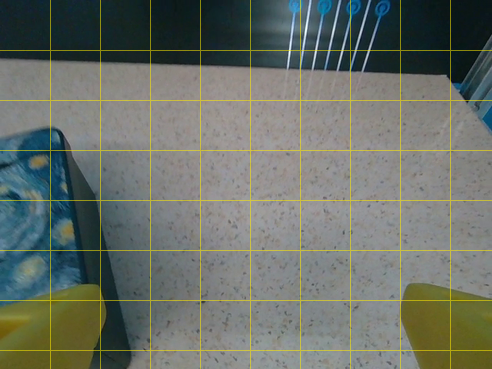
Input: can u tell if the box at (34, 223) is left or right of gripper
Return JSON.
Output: {"value": "left"}
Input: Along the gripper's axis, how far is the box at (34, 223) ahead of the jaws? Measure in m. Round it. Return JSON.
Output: {"value_m": 0.08}
